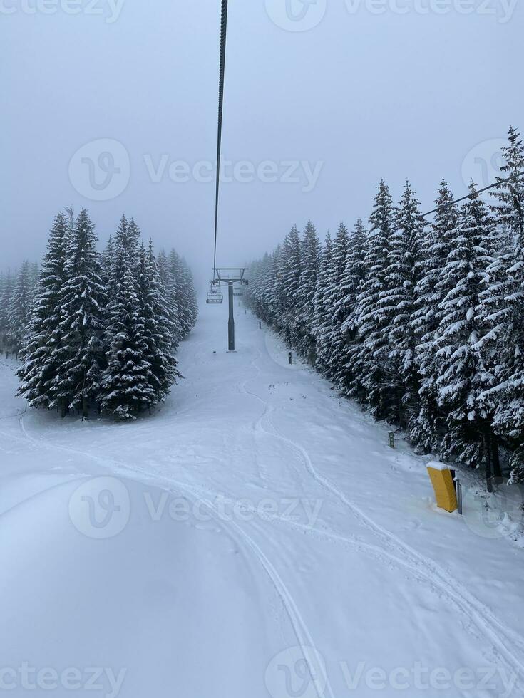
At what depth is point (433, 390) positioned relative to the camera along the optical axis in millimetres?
14914

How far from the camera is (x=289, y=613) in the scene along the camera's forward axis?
525cm

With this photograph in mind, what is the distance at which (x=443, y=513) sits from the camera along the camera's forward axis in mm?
9125

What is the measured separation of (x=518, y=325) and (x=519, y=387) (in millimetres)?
2047

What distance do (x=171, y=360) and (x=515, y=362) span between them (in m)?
20.1

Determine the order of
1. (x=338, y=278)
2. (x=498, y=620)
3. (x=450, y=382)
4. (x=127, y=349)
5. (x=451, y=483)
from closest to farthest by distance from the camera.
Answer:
(x=498, y=620)
(x=451, y=483)
(x=450, y=382)
(x=127, y=349)
(x=338, y=278)

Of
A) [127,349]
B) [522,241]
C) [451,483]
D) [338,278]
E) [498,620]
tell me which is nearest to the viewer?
[498,620]

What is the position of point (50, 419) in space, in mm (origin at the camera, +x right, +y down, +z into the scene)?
(-13882, 4604, 22453)

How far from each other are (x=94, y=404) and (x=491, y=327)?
2451 cm

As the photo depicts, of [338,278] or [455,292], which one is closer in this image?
[455,292]

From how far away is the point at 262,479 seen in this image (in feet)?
36.4

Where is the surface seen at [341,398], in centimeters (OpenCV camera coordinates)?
(553, 346, 2394)

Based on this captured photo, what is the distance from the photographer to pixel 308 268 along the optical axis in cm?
3722

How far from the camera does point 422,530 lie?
8.09 m

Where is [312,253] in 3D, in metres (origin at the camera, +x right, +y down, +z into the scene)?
(5.77, -10.93, 39.03)

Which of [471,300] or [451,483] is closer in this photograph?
[451,483]

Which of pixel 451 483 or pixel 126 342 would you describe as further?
pixel 126 342

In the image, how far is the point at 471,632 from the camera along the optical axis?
16.7 ft

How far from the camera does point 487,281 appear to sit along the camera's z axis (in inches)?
448

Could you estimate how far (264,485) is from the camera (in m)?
10.6

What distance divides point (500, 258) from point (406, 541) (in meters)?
9.10

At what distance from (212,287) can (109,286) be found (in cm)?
2179

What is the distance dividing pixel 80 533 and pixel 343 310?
21694 mm
